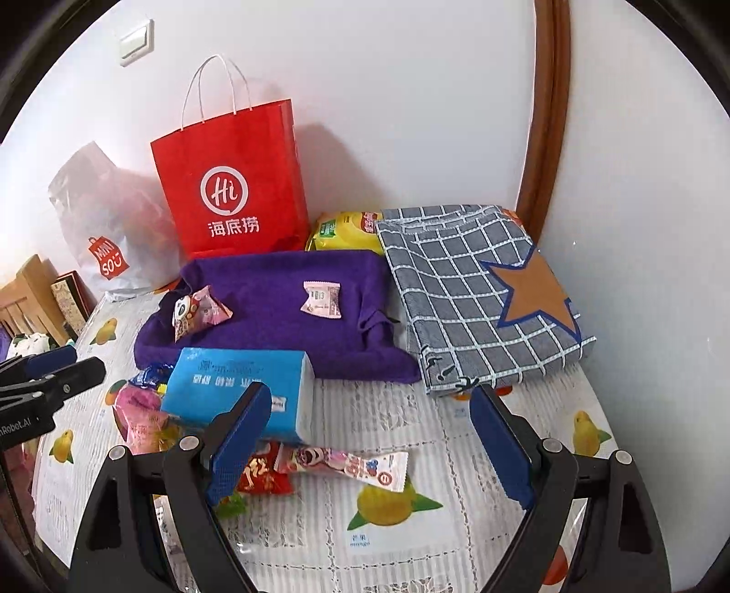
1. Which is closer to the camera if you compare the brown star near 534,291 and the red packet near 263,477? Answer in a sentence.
Depth-wise, of the brown star near 534,291 and the red packet near 263,477, the nearer is the red packet.
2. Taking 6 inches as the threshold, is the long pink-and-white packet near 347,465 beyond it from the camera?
yes
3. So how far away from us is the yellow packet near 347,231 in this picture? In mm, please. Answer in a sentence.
The yellow packet near 347,231 lies at roughly 466 millimeters from the camera.
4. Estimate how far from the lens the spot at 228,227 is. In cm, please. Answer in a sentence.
The estimated depth of the spot at 228,227 from the camera is 40.5 centimeters.
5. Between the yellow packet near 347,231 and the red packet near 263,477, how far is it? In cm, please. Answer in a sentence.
The red packet near 263,477 and the yellow packet near 347,231 sit about 39.0 centimeters from each other.
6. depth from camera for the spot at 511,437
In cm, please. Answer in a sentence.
The estimated depth of the spot at 511,437 from the camera is 7.4 centimeters.
